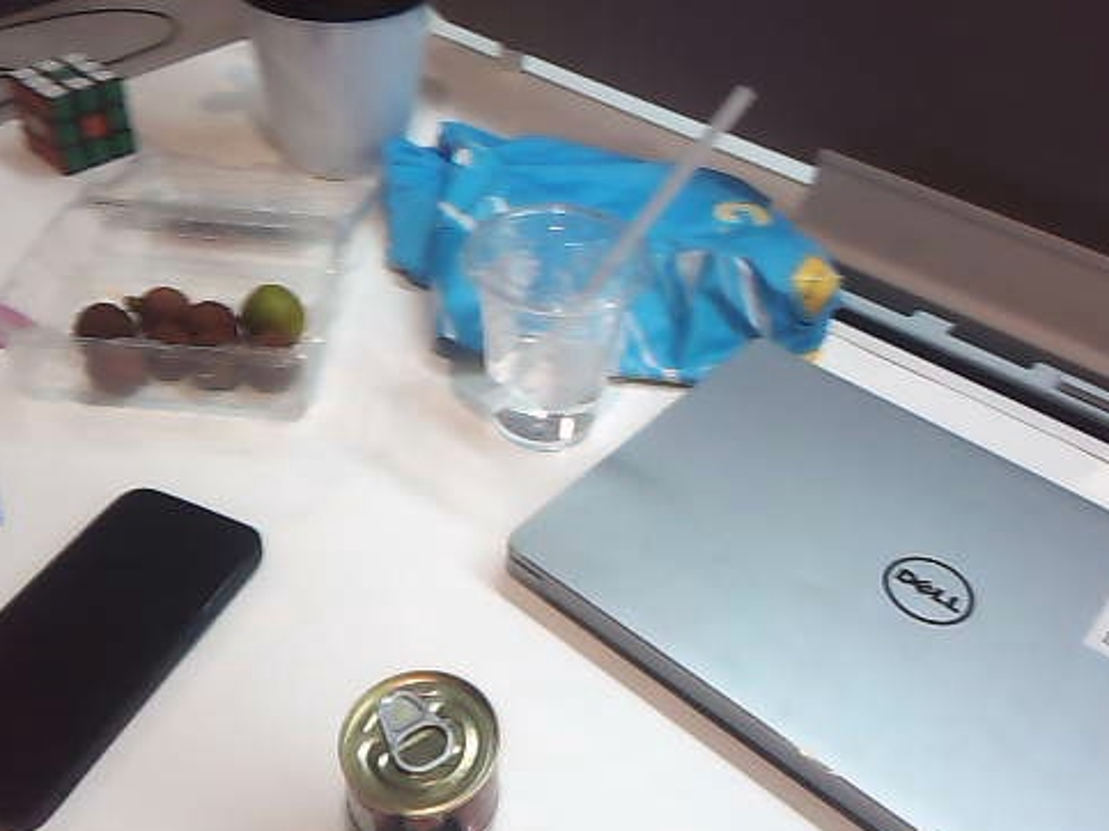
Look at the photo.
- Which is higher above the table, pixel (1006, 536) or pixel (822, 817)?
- Pixel (1006, 536) is higher.
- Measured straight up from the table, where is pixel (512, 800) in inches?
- Its height is 0.0 inches.
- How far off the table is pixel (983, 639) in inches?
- Its height is 0.9 inches.
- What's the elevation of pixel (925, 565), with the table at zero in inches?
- It's 0.9 inches up.
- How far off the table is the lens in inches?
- The camera is at 15.2 inches.
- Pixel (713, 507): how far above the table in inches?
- Its height is 0.8 inches.
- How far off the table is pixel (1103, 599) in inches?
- Its height is 0.9 inches.
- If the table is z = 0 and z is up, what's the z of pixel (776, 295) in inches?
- It's 1.5 inches up.
